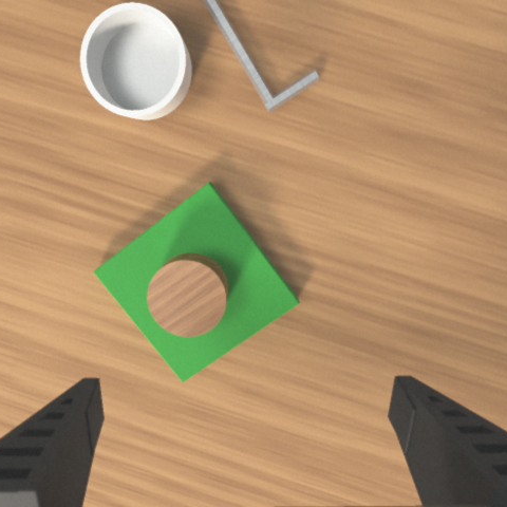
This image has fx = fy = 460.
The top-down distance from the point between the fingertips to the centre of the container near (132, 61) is 11.8 centimetres.
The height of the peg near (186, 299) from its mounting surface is 1.5 centimetres.
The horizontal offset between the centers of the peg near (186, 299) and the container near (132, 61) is 9.4 centimetres.
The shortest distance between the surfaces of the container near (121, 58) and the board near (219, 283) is 3.3 centimetres.
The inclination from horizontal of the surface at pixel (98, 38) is 89 degrees.
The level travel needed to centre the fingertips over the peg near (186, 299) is 3.1 centimetres.
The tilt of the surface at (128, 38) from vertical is 90 degrees.
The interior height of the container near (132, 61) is 1.7 centimetres.
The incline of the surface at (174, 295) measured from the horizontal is 0 degrees.
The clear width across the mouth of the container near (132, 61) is 3.6 centimetres.
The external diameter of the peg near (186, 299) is 3.2 centimetres.
